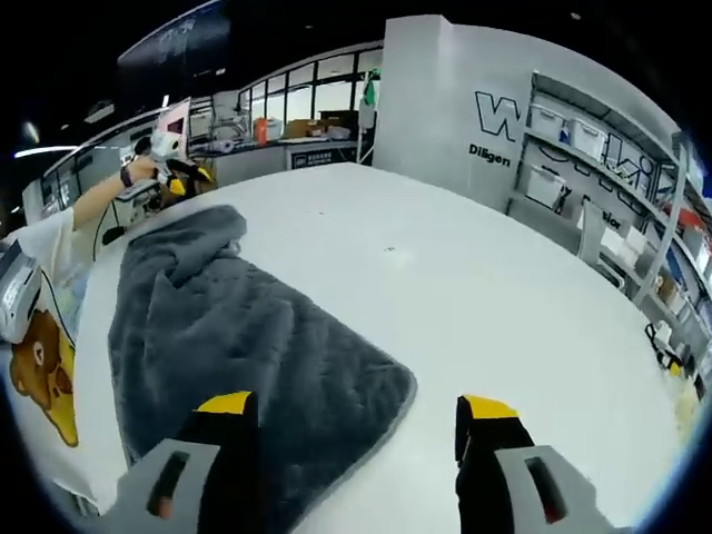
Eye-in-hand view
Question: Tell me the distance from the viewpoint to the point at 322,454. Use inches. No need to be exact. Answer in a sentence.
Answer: The point at 322,454 has a depth from the camera of 6 inches.

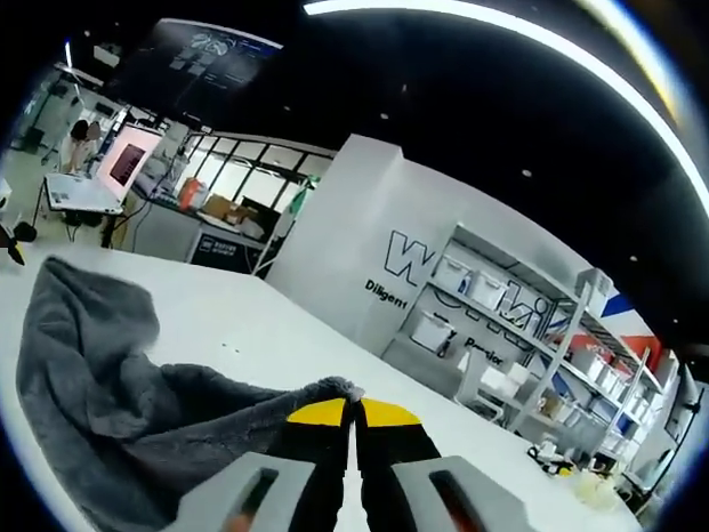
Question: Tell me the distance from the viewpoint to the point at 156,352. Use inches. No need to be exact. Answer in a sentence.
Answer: The point at 156,352 has a depth from the camera of 11 inches.

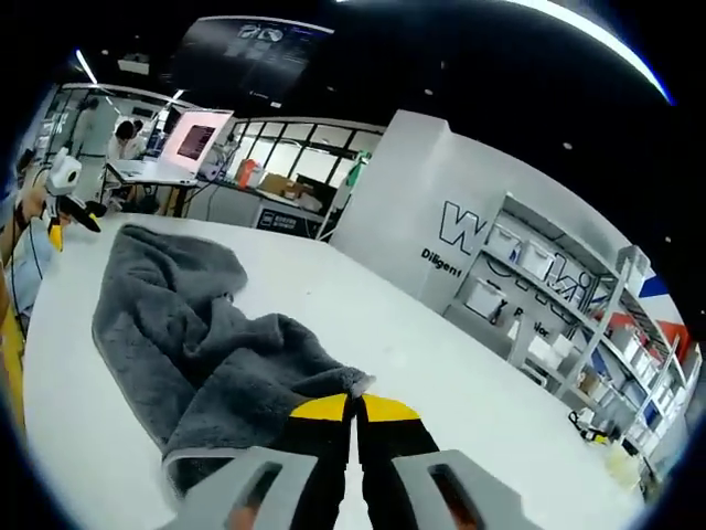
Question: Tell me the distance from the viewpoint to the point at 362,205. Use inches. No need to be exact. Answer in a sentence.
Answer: The point at 362,205 has a depth from the camera of 111 inches.

